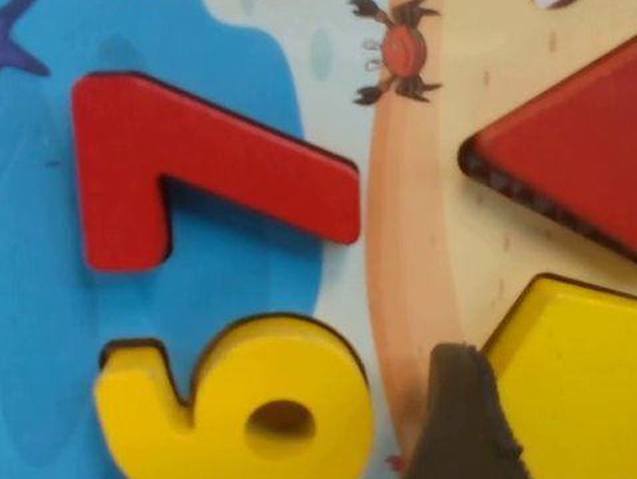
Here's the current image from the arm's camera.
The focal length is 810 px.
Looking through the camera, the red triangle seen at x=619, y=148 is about 11 centimeters away.
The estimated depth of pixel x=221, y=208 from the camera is 12 centimeters.
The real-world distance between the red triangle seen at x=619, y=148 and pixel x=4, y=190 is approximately 9 centimeters.
